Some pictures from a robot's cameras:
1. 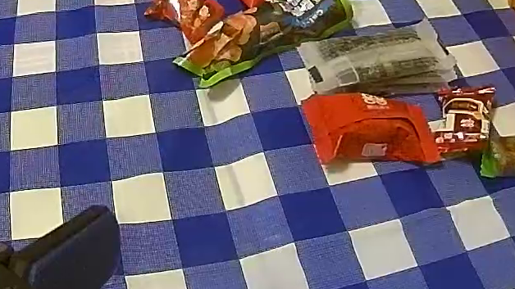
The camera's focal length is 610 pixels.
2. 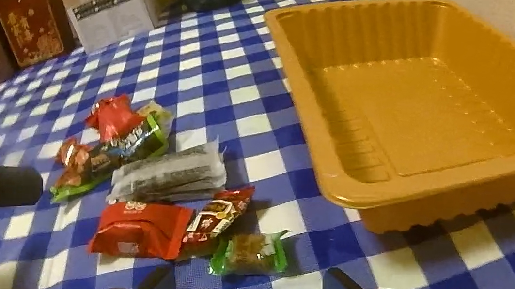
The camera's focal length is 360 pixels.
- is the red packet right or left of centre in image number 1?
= right
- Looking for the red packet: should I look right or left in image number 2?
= left
